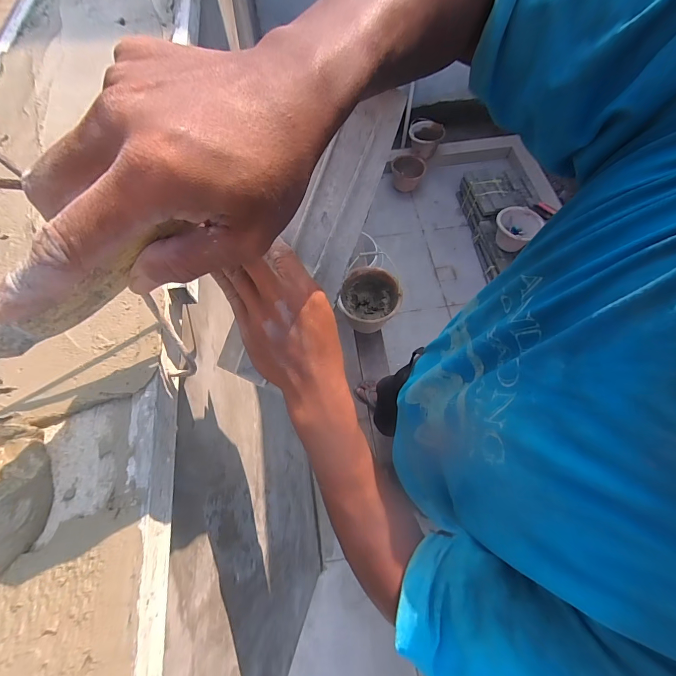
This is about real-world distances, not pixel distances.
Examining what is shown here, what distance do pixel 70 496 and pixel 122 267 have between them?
15.8 centimetres

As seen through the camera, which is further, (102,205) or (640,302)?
(640,302)

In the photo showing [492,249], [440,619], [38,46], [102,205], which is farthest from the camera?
[492,249]

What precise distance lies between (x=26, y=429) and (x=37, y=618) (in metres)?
0.105

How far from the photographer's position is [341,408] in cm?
27.9

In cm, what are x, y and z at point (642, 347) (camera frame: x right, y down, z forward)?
(15.5, 0.5, 17.4)

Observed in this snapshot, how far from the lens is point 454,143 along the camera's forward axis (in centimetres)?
220.4

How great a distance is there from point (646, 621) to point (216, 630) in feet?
1.120

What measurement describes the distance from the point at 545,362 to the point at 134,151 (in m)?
0.246

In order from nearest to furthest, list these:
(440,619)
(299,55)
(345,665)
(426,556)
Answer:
(299,55), (440,619), (426,556), (345,665)

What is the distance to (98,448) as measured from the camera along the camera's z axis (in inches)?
8.87

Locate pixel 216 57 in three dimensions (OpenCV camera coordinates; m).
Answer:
(-0.052, -0.120, 0.146)

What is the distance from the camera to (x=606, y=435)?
18.1 centimetres

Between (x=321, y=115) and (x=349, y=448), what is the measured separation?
229 millimetres

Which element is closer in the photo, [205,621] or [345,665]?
[205,621]

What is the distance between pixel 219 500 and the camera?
1.252 feet

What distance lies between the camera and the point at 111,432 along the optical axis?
0.230m

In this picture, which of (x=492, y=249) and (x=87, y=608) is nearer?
(x=87, y=608)

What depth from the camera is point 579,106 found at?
219 millimetres

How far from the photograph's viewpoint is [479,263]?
6.581 feet

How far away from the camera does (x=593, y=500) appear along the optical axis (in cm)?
18.3

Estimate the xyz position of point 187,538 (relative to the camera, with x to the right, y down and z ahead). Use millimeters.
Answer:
(-128, 171, 291)

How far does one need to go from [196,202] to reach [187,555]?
292 millimetres
